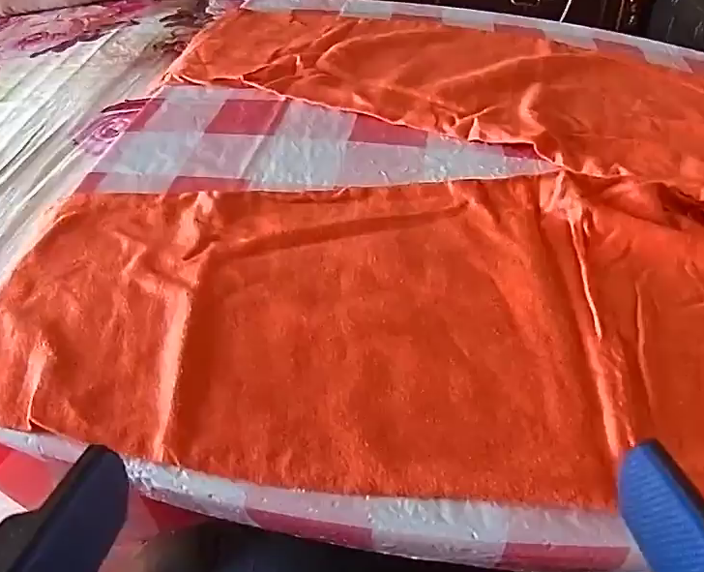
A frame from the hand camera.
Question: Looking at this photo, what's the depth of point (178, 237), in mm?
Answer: 373mm

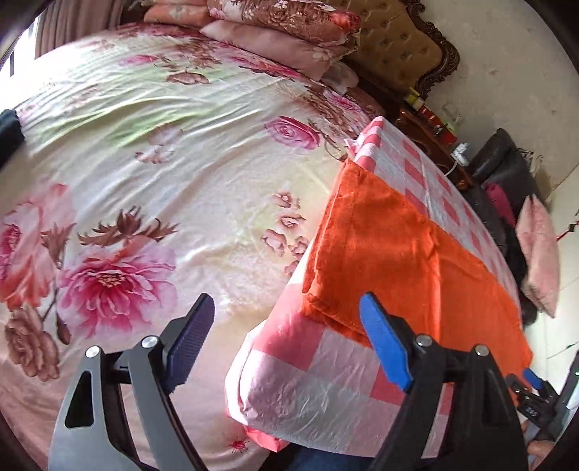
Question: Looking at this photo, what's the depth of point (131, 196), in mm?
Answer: 250mm

